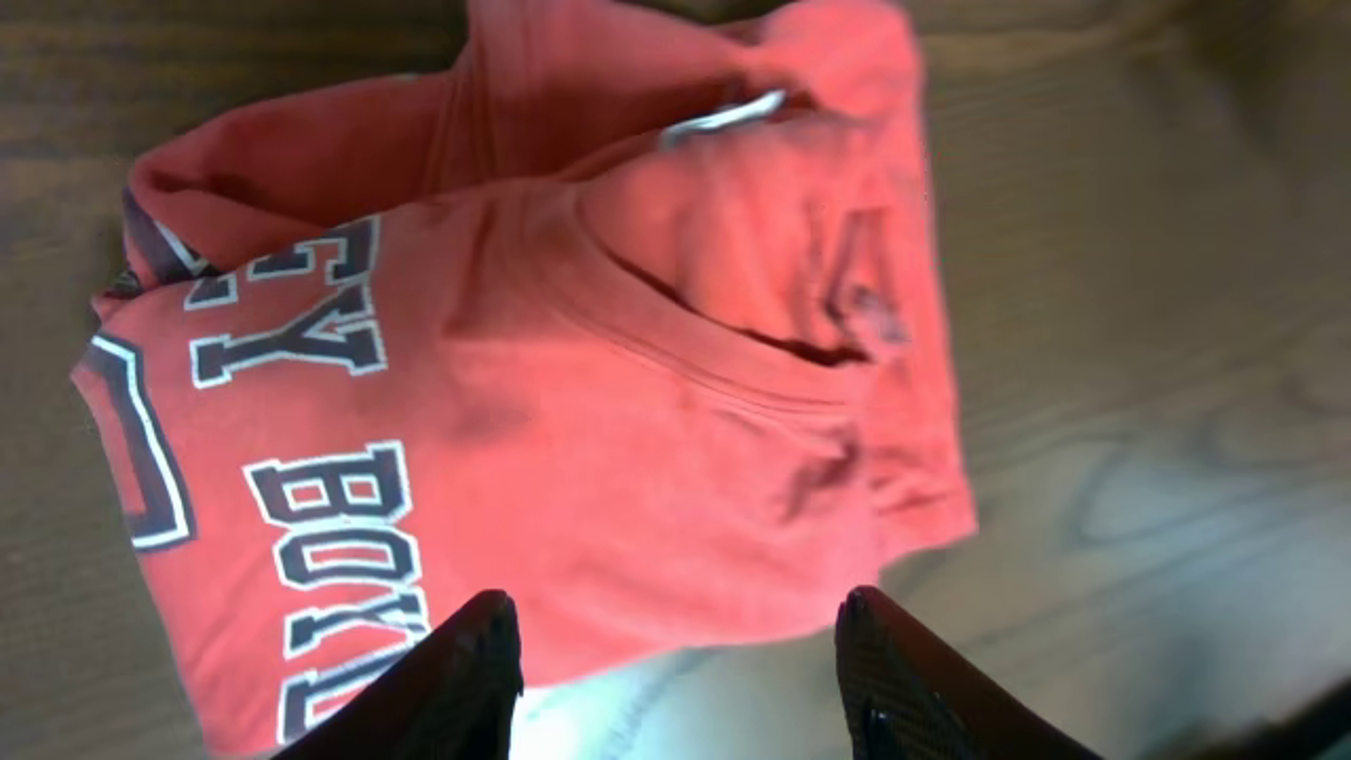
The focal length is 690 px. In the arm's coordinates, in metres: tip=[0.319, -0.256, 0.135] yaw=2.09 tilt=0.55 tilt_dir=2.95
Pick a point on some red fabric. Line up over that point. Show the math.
Red fabric: at (644, 404)
Going straight down, the gripper lands at: (546, 487)
Gap right in the picture ≈ 0.027 m
Gap up in the picture ≈ 0.023 m
Picture right, in the arm's axes = (cos(yaw), sin(yaw)) = (cos(2.09), sin(2.09)) = (-0.496, 0.868)
Picture up, in the arm's axes = (-sin(yaw), cos(yaw)) = (-0.868, -0.496)
Move = gap right × picture right + gap up × picture up = 0.027 × (-0.496, 0.868) + 0.023 × (-0.868, -0.496) = (-0.033, 0.012) m
New position = tip + move = (0.319, -0.256) + (-0.033, 0.012) = (0.286, -0.244) m
Length of the move = √((-0.033)² + 0.012²) = 0.035 m
Lined up to begin with (within 0.02 m)? 0.035 ≥ 0.02, so no
